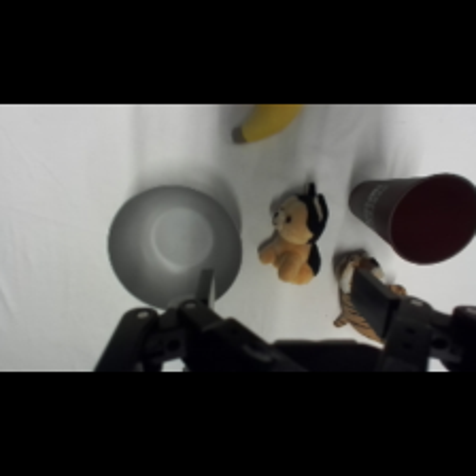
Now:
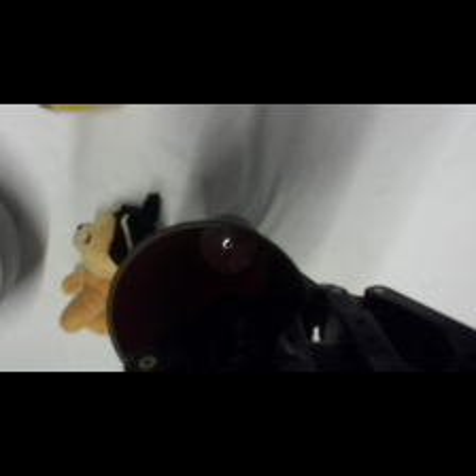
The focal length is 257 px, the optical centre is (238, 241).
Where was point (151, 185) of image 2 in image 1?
[306, 178]
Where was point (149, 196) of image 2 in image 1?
[309, 185]
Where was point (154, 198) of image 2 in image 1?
[312, 186]
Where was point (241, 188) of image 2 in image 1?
[369, 165]
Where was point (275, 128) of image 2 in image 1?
[390, 116]
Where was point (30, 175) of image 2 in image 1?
[230, 189]
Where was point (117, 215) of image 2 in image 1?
[305, 199]
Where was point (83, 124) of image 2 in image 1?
[261, 147]
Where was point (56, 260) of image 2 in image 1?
[246, 243]
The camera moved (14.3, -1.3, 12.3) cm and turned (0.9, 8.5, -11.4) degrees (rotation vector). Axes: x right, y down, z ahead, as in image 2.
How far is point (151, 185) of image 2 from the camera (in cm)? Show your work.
In image 1: (306, 178)
Lens distortion: small
Without the rotation = (306, 178) rotated by (-0.9, -8.5, 11.4) degrees = (277, 195)
Parallax in x = 277 - 151 = 126 px
Pixels from centre = 277 - 238 = 39 px
Depth = (focal length * move right - pixels from centre * move ahead) / parallax = (257 * 14.3 - 39 * 12.3) / 126 = (3675.1 - 479.7) / 126 = 3195.4 / 126 = 25.4 cm
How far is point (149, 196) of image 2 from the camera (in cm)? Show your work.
In image 1: (309, 185)
Lens distortion: small
Without the rotation = (309, 185) rotated by (-0.9, -8.5, 11.4) degrees = (278, 202)
Parallax in x = 278 - 149 = 129 px
Pixels from centre = 278 - 238 = 40 px
Depth = (focal length * move right - pixels from centre * move ahead) / parallax = (257 * 14.3 - 40 * 12.3) / 129 = (3675.1 - 492) / 129 = 3183.1 / 129 = 24.7 cm
